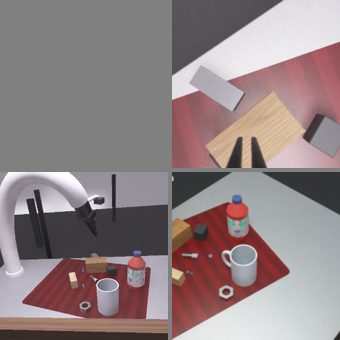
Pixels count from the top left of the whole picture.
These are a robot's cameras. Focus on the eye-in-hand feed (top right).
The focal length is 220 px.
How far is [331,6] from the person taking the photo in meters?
0.326

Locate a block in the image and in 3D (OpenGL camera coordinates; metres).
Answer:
[260,125], at (0.006, -0.048, -0.258)

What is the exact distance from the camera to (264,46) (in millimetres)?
323

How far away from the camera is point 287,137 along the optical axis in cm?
25.7

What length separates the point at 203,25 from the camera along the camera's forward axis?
103.7cm

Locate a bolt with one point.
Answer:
(215,163)

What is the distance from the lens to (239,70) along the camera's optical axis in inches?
12.63

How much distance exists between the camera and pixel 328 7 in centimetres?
32.6

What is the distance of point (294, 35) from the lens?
32.3cm
